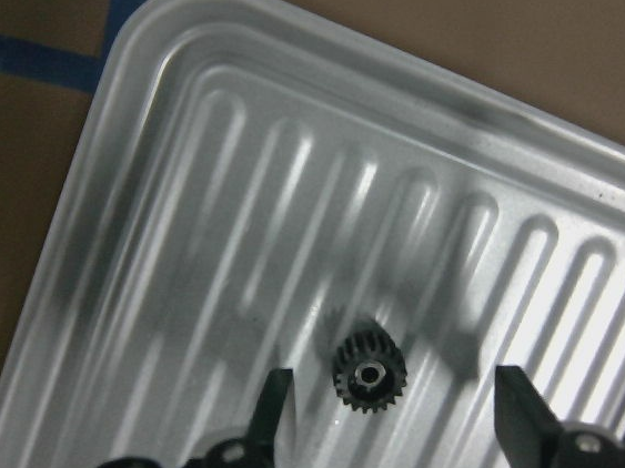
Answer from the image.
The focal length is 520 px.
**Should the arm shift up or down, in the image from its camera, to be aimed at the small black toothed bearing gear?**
up

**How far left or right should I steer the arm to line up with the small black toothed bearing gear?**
left 8 millimetres

